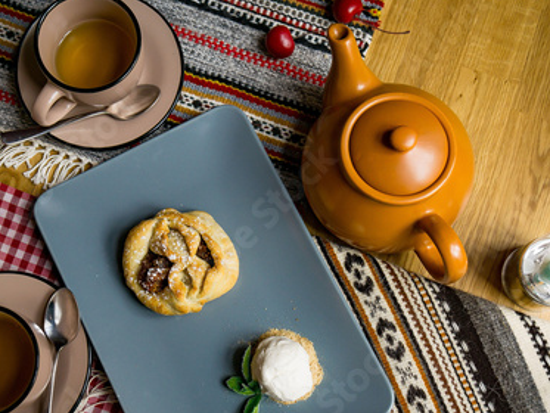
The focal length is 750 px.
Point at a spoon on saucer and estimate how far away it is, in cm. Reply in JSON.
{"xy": [59, 338], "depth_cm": 61.7}
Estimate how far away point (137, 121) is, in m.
0.64
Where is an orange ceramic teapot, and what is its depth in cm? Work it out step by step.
Pixel: (387, 165)
Opposite edges: (331, 27), (448, 280)
Size in pixels = √((448 − 331)² + (280 − 27)²) = 279 px
True size ≈ 20.7 cm
Distance from the camera = focal length × true size / size in pixels = 750 × 20.7 / 279 = 55.6 cm
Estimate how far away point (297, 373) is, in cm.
61.5
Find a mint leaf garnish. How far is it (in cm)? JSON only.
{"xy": [248, 391], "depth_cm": 63.6}
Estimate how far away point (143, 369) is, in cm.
64.8
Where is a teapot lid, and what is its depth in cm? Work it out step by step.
Pixel: (397, 143)
Opposite edges: (359, 106), (435, 180)
Size in pixels = √((435 − 359)² + (180 − 106)²) = 106 px
True size ≈ 7.7 cm
Distance from the camera = focal length × true size / size in pixels = 750 × 7.7 / 106 = 54.5 cm
